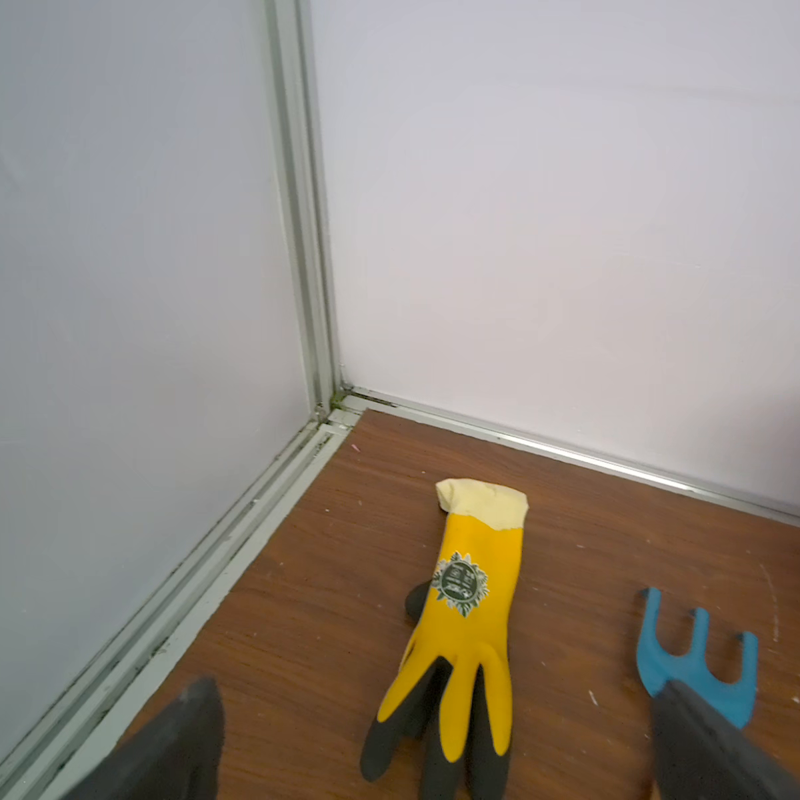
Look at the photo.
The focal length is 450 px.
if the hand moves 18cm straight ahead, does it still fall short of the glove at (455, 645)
No
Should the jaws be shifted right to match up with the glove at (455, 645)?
Yes
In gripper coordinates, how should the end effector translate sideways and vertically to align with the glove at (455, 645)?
1.4cm right, 15.0cm down
